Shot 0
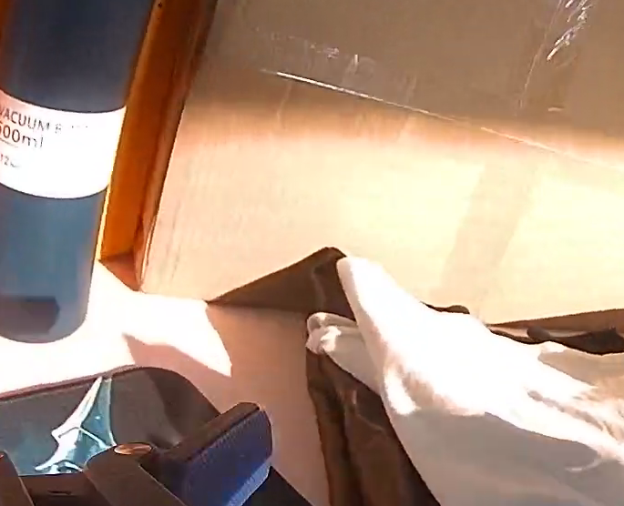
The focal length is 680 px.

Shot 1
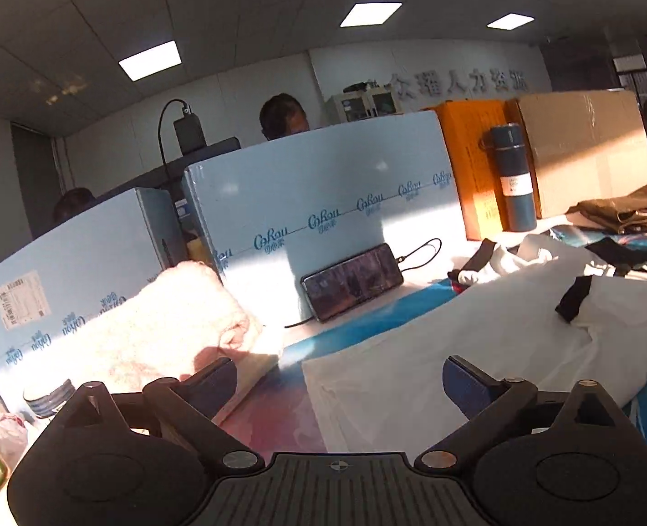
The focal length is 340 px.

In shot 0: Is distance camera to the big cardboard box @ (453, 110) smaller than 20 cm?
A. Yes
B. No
B
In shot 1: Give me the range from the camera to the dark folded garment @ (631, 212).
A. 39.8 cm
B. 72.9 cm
A
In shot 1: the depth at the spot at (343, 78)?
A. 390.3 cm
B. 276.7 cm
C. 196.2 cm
A
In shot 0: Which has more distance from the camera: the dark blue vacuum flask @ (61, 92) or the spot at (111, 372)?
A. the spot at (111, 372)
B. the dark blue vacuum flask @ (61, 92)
A
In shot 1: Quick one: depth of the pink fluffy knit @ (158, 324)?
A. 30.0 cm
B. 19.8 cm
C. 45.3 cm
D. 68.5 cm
A
